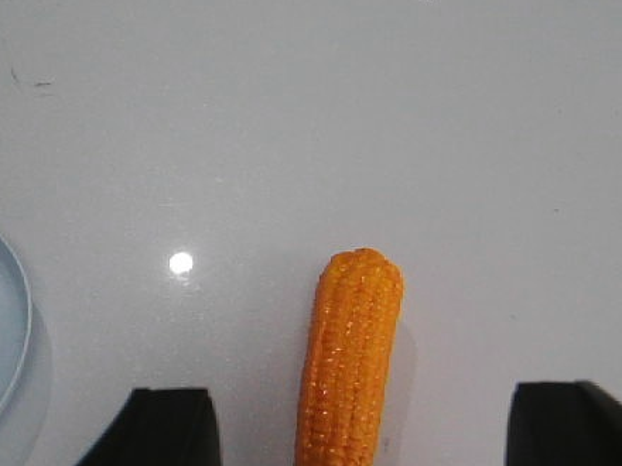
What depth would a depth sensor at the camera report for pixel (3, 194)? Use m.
0.437
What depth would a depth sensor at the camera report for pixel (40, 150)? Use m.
0.457
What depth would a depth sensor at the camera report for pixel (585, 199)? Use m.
0.439
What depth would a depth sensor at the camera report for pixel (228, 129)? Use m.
0.469
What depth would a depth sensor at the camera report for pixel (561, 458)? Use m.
0.095
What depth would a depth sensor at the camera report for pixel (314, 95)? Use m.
0.487
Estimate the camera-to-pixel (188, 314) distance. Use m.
0.393
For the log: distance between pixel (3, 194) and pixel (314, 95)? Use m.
0.209
